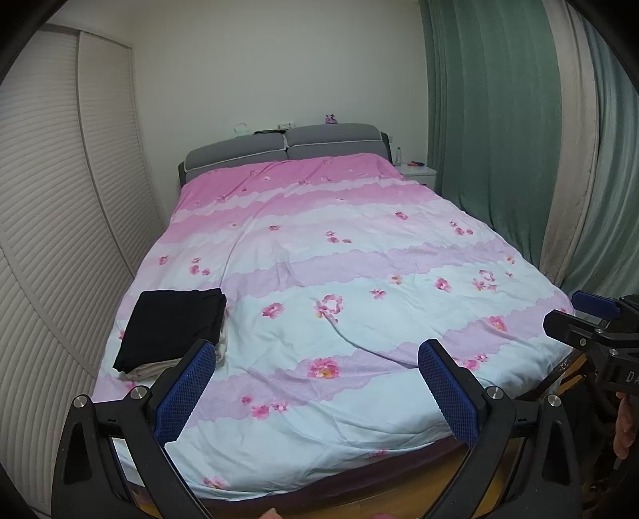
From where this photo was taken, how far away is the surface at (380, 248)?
Approx. 878 millimeters.
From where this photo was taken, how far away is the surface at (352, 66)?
Approx. 1675 millimeters.
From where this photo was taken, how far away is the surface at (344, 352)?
Approx. 592 millimeters.
